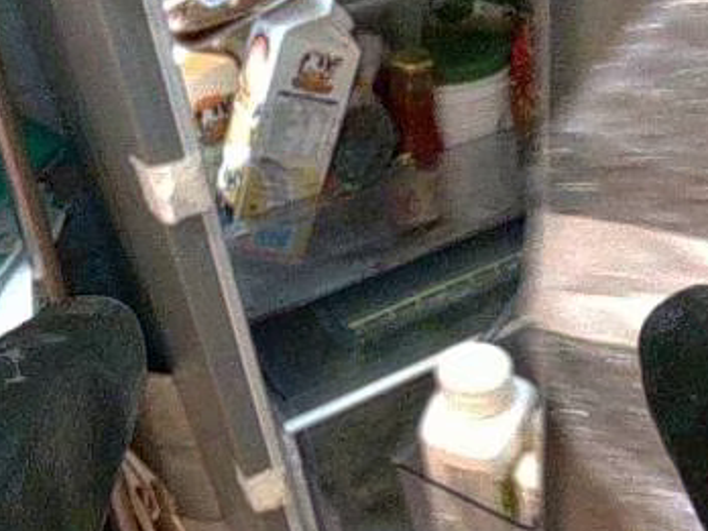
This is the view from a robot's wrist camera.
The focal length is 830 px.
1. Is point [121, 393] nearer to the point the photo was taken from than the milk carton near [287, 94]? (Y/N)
Y
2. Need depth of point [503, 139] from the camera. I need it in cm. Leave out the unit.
75.5
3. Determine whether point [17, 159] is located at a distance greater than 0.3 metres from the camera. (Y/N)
Y
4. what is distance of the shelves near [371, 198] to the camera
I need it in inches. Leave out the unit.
28.0
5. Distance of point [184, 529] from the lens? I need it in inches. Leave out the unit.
34.6
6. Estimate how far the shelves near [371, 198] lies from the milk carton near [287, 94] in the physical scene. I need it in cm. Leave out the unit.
12.2
